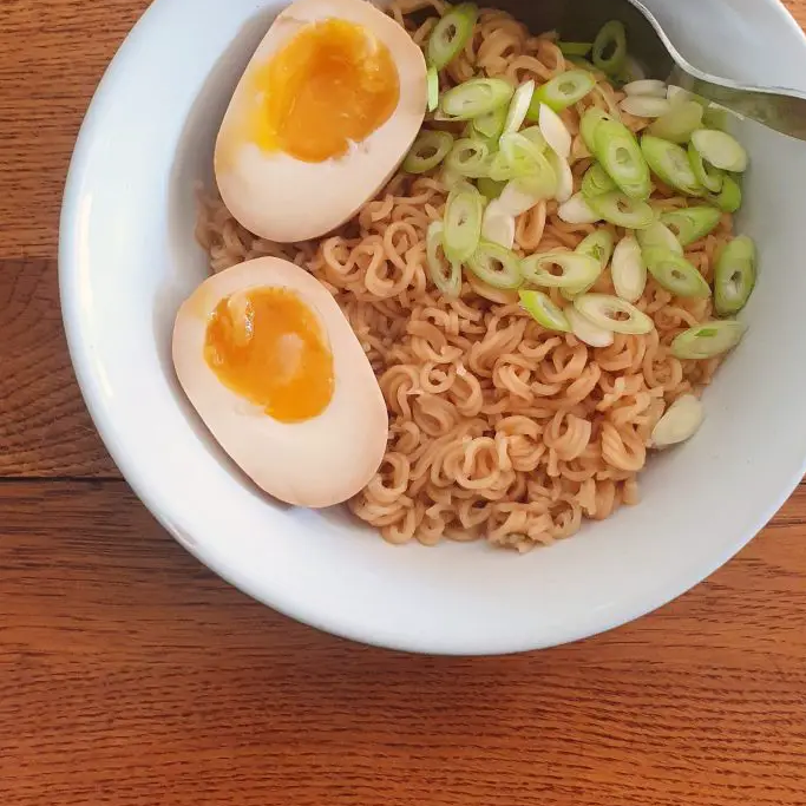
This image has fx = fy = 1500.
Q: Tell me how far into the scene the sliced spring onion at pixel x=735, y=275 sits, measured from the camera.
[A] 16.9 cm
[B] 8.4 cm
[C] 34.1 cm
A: [C]
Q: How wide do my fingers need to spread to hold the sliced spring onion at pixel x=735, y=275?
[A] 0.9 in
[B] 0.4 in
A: [B]
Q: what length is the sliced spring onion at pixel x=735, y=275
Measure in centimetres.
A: 1.8 cm.
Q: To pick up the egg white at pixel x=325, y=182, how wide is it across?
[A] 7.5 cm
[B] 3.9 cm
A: [B]
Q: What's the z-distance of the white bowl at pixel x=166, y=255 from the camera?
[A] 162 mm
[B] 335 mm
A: [B]
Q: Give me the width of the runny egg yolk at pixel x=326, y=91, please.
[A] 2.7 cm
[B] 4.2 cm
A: [A]
